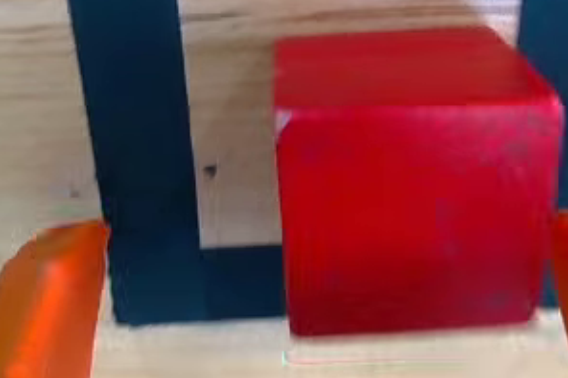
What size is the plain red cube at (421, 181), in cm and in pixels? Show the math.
True size ≈ 5.2 cm
Opposite edges: (413, 32), (429, 329)
Size in pixels = sqrt((429 - 413)^2 + (329 - 32)^2) = 297 px
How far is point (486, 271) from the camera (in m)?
0.12
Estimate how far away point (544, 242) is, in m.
0.11
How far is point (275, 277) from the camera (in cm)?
16.5
